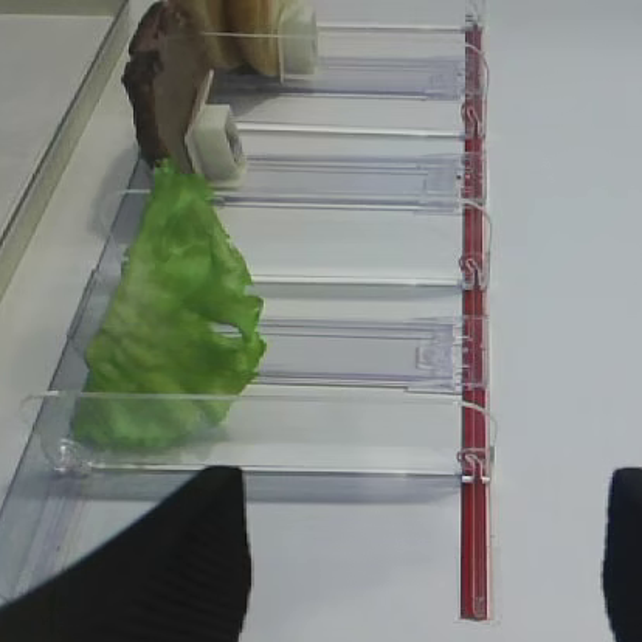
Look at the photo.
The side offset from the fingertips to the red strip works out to 22 mm right.
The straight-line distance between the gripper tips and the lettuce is 198 mm.
